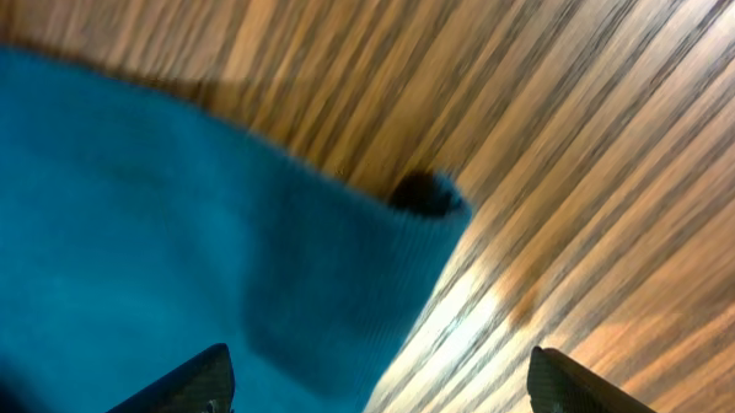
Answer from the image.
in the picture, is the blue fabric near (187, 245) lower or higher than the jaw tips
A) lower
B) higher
B
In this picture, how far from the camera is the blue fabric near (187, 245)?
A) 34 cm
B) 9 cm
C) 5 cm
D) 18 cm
B
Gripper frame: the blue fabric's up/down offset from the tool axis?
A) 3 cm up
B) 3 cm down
A
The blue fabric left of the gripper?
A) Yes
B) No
A
